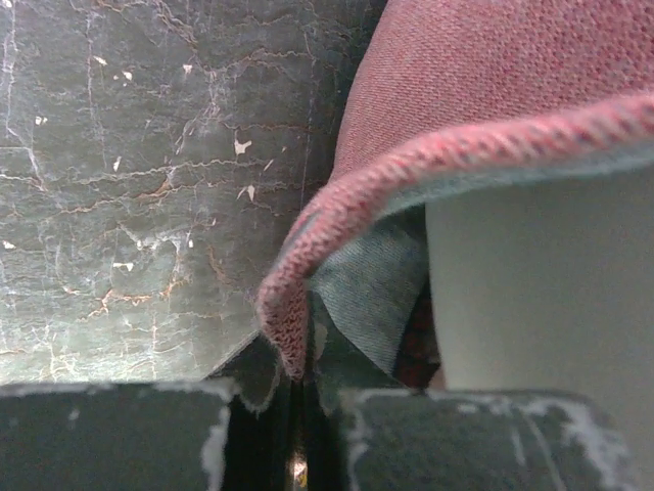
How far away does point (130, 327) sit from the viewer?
0.192m

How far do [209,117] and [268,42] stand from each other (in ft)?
0.155

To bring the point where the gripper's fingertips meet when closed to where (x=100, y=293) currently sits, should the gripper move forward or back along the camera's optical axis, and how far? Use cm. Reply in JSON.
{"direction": "forward", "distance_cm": 2.6}

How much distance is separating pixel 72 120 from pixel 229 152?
0.074 metres

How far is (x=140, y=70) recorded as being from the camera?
0.523 feet

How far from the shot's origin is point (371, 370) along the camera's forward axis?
0.274 feet

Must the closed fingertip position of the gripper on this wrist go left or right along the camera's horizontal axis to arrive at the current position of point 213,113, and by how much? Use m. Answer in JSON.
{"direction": "left", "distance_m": 0.041}

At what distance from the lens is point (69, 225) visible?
15.6cm

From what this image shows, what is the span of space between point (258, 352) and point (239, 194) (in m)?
0.140

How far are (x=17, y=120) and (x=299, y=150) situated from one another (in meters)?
0.143

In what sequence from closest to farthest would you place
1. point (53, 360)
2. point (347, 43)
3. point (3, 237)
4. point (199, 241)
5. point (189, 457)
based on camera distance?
point (189, 457) → point (3, 237) → point (53, 360) → point (199, 241) → point (347, 43)

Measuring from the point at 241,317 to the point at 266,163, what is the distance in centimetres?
8.9

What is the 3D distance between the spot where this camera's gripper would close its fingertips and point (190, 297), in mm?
89

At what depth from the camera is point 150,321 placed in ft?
0.657

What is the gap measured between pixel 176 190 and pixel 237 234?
0.157 ft

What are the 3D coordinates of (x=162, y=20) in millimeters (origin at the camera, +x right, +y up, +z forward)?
(-61, 83, 160)

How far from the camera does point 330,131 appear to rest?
0.870 ft

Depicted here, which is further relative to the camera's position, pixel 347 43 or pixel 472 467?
pixel 347 43

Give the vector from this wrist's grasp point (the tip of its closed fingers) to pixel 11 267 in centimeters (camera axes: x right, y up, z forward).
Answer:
(-9.8, 1.2, -0.5)

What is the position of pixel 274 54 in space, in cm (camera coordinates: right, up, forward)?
(-2.5, 9.2, 21.1)

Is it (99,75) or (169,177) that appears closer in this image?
(99,75)

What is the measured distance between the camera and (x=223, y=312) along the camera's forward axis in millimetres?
239

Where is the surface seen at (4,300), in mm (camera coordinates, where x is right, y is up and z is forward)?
(-111, -19, 145)

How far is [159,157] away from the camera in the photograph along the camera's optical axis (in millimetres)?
177

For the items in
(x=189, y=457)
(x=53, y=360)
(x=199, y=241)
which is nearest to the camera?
(x=189, y=457)

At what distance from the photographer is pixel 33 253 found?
14.8 cm

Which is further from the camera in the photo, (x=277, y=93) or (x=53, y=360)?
(x=277, y=93)
